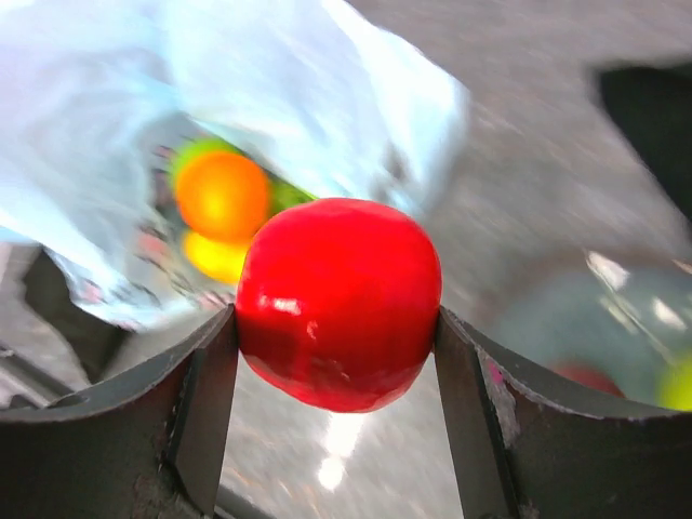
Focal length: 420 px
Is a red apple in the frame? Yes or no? yes
